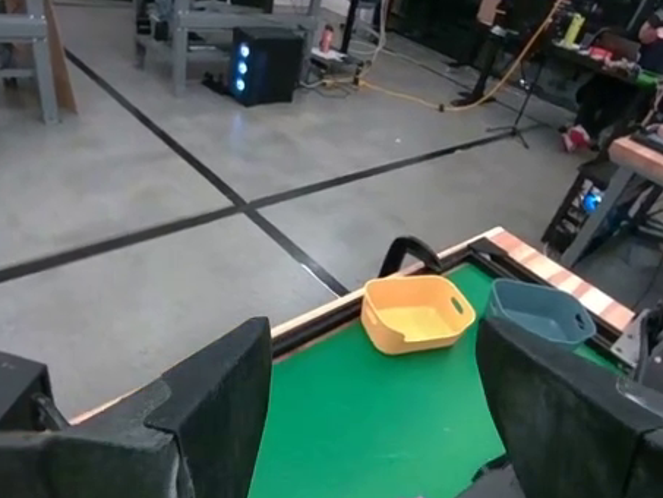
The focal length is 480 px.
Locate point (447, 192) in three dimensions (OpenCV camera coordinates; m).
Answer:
(0.808, -0.393, 3.331)

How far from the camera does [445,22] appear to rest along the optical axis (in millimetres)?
5587

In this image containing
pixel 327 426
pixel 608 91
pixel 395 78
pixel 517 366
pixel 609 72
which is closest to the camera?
pixel 517 366

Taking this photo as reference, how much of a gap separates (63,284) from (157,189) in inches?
33.31

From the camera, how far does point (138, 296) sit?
1911 mm

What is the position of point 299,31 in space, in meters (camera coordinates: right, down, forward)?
(-0.264, -1.780, 3.907)

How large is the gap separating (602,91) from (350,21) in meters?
2.50

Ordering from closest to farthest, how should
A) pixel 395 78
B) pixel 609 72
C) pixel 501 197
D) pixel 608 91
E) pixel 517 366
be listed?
pixel 517 366 < pixel 501 197 < pixel 609 72 < pixel 608 91 < pixel 395 78

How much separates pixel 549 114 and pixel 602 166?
2594mm

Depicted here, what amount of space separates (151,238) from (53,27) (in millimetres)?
1541

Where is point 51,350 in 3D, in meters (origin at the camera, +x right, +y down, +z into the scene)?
(-0.965, 0.351, 1.618)

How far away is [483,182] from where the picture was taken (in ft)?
11.80

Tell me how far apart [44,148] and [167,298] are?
4.634ft

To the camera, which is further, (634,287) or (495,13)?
(495,13)

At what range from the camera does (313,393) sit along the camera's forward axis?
0.59 meters

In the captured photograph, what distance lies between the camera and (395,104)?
461.4 centimetres

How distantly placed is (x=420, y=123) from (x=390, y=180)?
4.188 feet

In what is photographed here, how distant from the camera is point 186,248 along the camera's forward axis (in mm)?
2223

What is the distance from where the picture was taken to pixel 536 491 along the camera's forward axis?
81 millimetres

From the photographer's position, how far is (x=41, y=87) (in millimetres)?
2768

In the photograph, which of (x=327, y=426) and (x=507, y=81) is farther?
(x=507, y=81)

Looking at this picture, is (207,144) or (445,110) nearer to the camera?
(207,144)

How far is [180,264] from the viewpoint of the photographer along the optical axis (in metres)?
2.13
